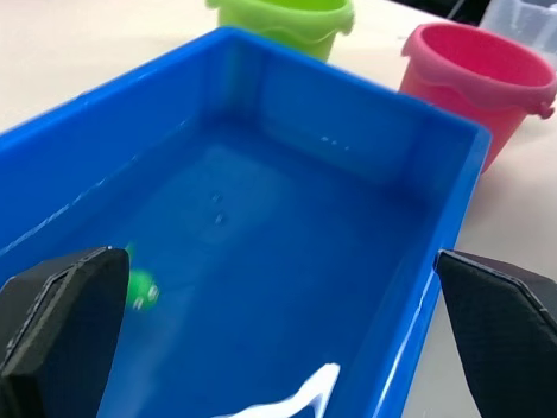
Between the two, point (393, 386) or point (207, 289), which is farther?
point (207, 289)

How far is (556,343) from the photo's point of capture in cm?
6.2

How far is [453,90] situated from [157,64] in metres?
0.19

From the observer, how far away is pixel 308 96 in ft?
1.01

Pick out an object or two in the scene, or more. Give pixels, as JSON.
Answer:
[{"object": "clear cup", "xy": [538, 18]}]

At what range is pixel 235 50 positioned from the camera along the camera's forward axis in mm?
314

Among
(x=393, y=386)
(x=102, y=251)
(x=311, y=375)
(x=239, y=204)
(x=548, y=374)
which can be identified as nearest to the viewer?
(x=548, y=374)

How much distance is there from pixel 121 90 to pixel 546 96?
0.864 feet

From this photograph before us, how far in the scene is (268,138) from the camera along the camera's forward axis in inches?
13.21

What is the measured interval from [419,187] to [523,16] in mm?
241

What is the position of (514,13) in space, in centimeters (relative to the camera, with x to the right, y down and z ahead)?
(21.3, -17.6, 42.9)

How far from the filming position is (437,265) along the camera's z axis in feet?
0.33

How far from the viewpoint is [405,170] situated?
294mm

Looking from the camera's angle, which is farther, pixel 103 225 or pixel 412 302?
pixel 103 225

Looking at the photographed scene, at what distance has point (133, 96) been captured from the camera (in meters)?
0.24

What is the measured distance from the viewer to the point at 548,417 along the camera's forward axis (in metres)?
0.06

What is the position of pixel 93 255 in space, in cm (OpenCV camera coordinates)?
(-3.2, 0.8, 8.0)

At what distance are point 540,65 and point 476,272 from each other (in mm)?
340
